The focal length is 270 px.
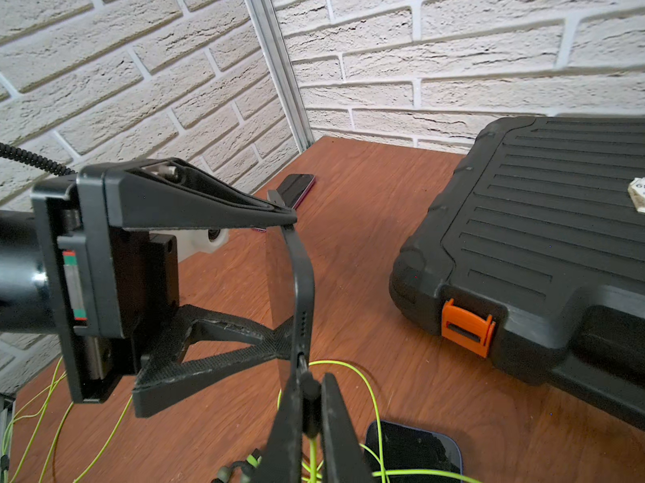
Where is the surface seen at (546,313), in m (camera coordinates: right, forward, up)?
(0.145, 0.182, -0.043)

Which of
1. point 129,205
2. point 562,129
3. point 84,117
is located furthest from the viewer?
point 84,117

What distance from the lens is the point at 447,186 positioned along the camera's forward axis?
0.968ft

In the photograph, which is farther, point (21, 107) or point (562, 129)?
point (21, 107)

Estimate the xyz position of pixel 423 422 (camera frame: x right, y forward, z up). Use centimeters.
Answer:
(8.1, 22.4, -13.6)

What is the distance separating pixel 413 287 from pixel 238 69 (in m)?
0.55

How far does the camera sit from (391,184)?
44.9 cm

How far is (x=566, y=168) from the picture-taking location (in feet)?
0.84

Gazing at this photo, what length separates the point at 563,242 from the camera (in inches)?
8.11

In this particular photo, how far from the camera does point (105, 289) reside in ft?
0.36

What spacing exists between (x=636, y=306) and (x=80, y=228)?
0.29m

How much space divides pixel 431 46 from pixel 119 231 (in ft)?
1.50

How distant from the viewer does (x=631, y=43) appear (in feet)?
0.90

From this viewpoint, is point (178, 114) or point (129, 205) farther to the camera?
point (178, 114)

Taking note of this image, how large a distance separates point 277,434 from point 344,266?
0.30 metres

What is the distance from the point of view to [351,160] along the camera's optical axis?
1.760 feet

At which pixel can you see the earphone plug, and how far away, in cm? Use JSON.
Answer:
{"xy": [309, 386], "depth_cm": 8.4}

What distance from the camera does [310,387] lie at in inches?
3.31
